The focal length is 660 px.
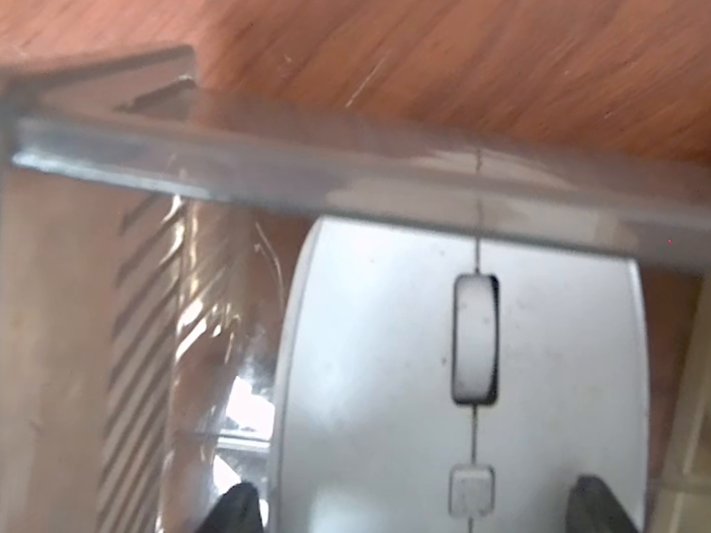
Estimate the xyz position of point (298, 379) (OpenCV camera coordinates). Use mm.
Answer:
(-7, 13, 95)

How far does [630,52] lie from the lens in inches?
4.65

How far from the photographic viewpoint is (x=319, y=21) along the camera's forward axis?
0.114 metres

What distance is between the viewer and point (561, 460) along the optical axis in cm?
9.6

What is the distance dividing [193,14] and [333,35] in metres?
0.024

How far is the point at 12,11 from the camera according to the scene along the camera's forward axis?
11.1cm

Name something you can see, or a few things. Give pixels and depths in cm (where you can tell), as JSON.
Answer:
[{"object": "clear drawer", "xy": [222, 149]}, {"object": "white mouse", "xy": [458, 433], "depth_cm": 9.5}]

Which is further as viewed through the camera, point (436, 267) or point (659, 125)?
point (659, 125)

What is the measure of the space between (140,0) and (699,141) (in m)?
0.108

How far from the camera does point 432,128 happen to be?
117 millimetres

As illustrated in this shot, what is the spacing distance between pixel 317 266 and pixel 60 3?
62 mm

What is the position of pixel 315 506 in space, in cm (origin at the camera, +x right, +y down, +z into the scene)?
(-0.5, 2.9, 9.7)

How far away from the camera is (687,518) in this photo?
14.4 centimetres

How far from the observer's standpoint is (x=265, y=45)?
11.5cm

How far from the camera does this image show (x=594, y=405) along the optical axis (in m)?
0.095

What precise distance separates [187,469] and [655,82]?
11.4 cm
